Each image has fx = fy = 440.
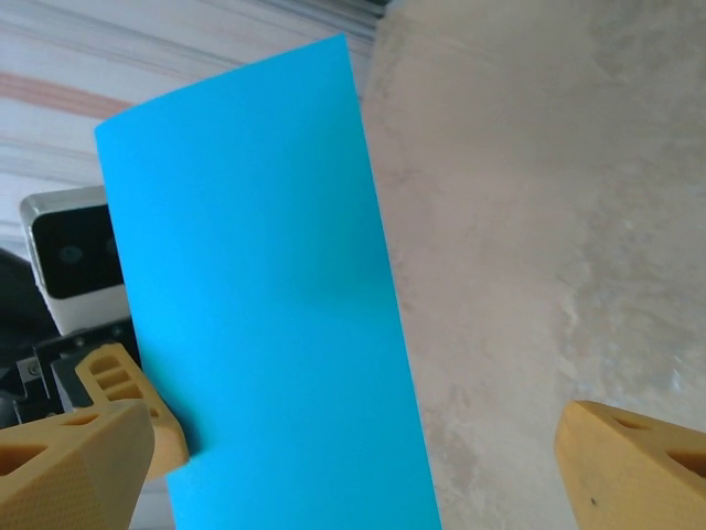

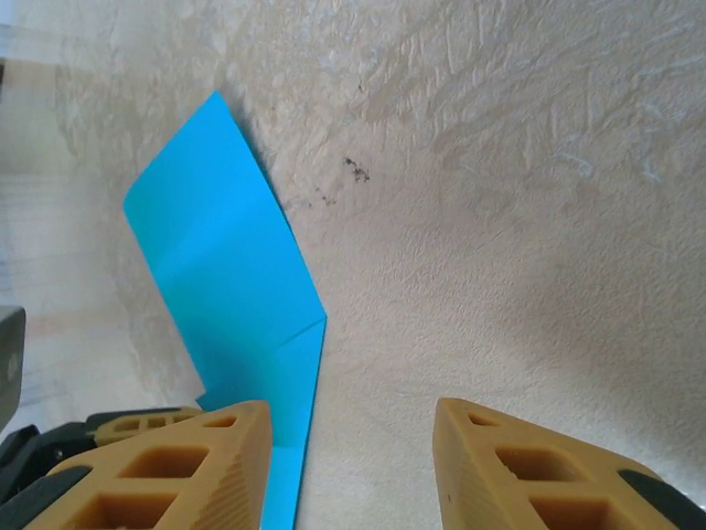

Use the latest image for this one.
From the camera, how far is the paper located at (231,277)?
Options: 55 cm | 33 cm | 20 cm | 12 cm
20 cm
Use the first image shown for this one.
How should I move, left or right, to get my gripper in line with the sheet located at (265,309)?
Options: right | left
left
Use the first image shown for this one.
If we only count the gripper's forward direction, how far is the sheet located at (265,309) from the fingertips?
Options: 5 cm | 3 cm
5 cm
